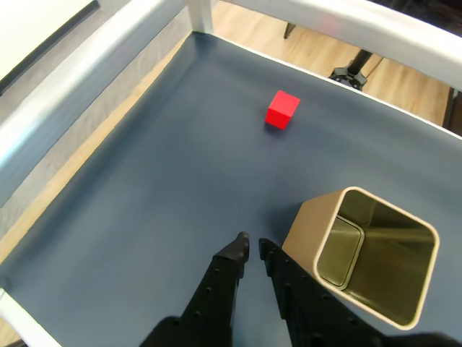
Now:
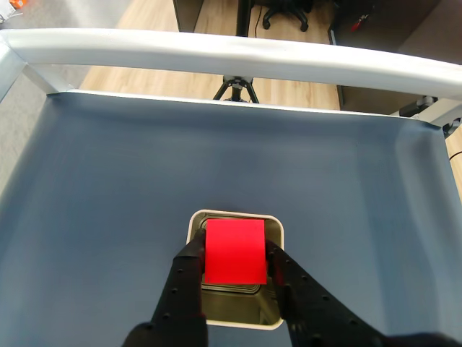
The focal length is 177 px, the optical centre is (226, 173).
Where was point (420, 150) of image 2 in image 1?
out of view
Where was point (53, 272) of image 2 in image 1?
[148, 180]
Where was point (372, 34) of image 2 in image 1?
out of view
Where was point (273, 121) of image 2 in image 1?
[407, 122]
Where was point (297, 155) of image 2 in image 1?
[420, 169]
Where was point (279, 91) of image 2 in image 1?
hidden
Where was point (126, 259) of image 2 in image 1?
[217, 197]
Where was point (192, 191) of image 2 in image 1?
[298, 160]
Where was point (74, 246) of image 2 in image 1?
[174, 165]
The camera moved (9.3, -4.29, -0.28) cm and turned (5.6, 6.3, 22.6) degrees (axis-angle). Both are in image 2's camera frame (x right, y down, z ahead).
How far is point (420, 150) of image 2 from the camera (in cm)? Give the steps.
In image 1: out of view, so can't triangulate
Depth by eye: about 24.1 cm
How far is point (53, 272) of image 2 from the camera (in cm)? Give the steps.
In image 1: (148, 180)
Lens distortion: small
With the camera's turn undone = (148, 180) rotated by (-5.6, -6.3, -22.6) degrees = (135, 234)
Disparity in x = 135 - 53 = 82 px
Pixels from centre = 135 - 226 = -91 px
Depth = (focal length * move right - pixels from centre * move ahead) / disparity = (177 * 9.3 - (-91) * (-0.28)) / 82 = (1646.1 - 25.48) / 82 = 1620.62 / 82 = 19.8 cm
